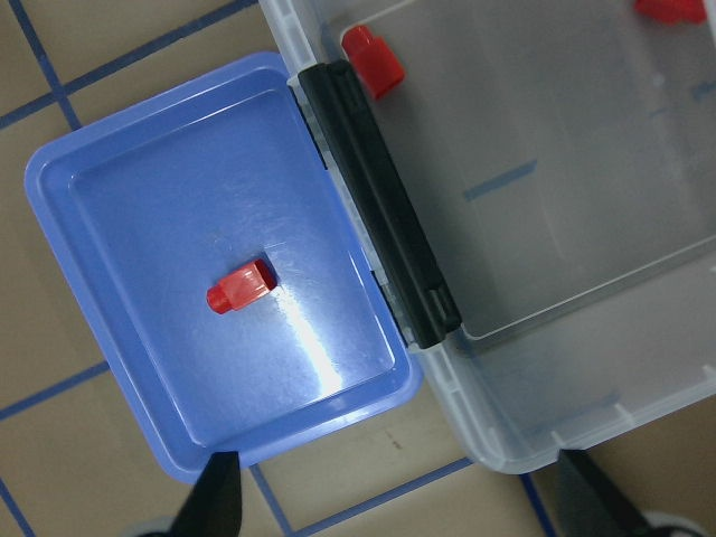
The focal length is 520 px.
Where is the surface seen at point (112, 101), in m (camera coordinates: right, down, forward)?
(-0.224, -0.150, 0.463)

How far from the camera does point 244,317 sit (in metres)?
0.489

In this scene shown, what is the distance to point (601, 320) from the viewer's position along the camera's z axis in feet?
1.603

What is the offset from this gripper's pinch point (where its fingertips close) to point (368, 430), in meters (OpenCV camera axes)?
(-0.006, 0.099, 0.343)

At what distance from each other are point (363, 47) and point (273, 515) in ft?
1.464

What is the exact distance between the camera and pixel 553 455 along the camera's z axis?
324mm

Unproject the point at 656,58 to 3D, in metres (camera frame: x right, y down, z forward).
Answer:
(0.260, -0.186, 0.457)

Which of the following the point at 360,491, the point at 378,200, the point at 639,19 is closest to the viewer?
the point at 378,200

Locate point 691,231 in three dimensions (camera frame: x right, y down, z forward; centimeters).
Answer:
(30.4, -3.4, 47.7)

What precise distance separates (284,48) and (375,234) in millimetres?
122

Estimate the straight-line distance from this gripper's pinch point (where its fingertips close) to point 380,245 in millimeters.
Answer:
164

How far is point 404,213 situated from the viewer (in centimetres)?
31.1

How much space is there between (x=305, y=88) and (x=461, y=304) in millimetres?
265

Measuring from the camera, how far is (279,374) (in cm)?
49.6

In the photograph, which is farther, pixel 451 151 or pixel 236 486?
pixel 451 151

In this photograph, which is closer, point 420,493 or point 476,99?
point 476,99

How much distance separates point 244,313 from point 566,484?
1.274ft

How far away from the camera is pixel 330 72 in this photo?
0.984 feet

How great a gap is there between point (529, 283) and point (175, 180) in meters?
0.341

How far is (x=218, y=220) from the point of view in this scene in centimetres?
47.7

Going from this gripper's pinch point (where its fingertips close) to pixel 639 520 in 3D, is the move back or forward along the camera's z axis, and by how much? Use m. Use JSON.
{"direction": "back", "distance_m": 0.050}

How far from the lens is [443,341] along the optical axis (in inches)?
12.60

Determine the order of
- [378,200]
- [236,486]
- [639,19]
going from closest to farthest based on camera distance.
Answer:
1. [236,486]
2. [378,200]
3. [639,19]

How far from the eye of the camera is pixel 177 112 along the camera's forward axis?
449mm

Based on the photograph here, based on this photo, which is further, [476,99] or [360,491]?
[360,491]

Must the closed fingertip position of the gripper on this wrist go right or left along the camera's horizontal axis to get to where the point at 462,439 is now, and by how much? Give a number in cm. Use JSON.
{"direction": "right", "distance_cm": 5.2}

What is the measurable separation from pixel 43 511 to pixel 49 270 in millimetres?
245
